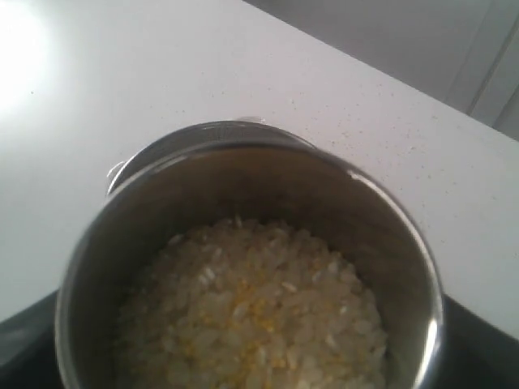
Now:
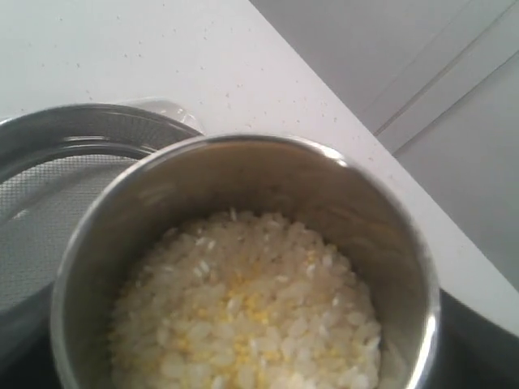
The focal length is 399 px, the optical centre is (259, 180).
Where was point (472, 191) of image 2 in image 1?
out of view
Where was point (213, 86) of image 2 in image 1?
[287, 94]
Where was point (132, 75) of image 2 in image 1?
[225, 104]
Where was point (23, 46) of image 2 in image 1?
[152, 106]
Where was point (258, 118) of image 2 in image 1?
[328, 108]
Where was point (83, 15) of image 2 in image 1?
[185, 75]
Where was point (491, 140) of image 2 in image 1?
out of view
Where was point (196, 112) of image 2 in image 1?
[277, 116]
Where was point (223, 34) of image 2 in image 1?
[287, 54]
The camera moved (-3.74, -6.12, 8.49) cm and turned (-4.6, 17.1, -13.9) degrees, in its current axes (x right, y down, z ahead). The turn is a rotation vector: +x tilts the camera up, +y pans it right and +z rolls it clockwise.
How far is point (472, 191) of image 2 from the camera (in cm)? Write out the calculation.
Match in image 1: out of view, so can't triangulate
Estimated depth ~ 96.0 cm
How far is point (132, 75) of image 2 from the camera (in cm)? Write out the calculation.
Match in image 1: (225, 104)
Lens distortion: small
Corrected for the turn = (225, 104) rotated by (4.6, -17.1, 13.9) degrees = (123, 42)
Parallax in y = 42 - 75 = -33 px
Pixels from centre = 42 - 180 = -138 px
Depth = (focal length * move down - pixels from centre * move ahead) / parallax = (399 * (-6.12) - (-138) * 8.49) / (-33) = (-2441.88 - (-1171.62)) / (-33) = -1270.26 / (-33) = 38.5 cm
